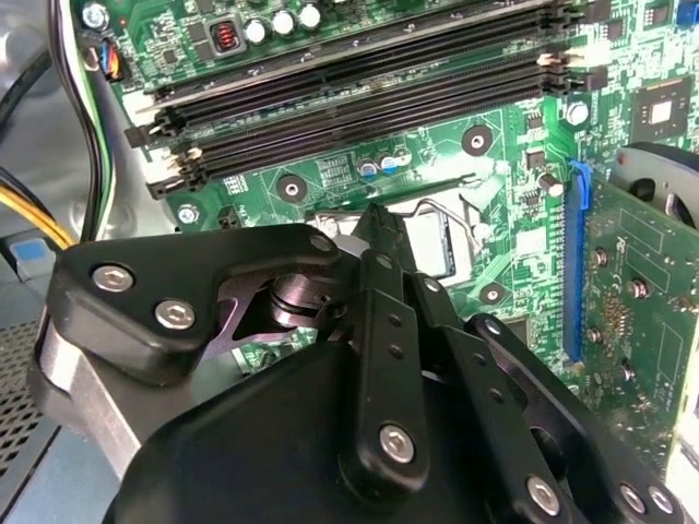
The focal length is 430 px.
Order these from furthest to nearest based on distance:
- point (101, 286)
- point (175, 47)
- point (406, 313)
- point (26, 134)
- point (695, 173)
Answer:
point (26, 134), point (175, 47), point (695, 173), point (406, 313), point (101, 286)

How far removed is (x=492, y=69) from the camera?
15.2 cm

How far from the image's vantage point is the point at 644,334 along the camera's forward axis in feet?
0.501

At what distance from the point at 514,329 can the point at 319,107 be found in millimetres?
143

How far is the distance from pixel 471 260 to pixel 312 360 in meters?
0.127

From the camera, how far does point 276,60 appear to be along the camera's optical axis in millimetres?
137

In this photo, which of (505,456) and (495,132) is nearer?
(505,456)

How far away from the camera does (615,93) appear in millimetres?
162

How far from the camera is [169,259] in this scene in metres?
0.082

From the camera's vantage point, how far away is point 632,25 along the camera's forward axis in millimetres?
151

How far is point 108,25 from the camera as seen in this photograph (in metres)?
0.141

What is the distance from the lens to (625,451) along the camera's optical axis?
9.1 cm

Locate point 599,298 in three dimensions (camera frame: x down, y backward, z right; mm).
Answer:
(16, -179, 105)

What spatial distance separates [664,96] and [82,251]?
0.199 metres

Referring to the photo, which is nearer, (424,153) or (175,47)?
(175,47)

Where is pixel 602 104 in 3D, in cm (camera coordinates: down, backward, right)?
(-6.0, -16.4, 9.7)

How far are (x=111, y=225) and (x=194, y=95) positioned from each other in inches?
3.48

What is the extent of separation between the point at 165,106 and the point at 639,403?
20.2 cm

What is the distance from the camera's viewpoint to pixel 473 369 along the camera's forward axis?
0.090 m

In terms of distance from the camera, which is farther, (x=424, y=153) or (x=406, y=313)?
(x=424, y=153)

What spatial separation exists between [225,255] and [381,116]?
0.092 metres

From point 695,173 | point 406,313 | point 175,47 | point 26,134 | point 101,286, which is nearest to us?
point 101,286

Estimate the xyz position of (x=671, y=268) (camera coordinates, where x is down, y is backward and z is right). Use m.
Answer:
(0.003, -0.130, 0.098)
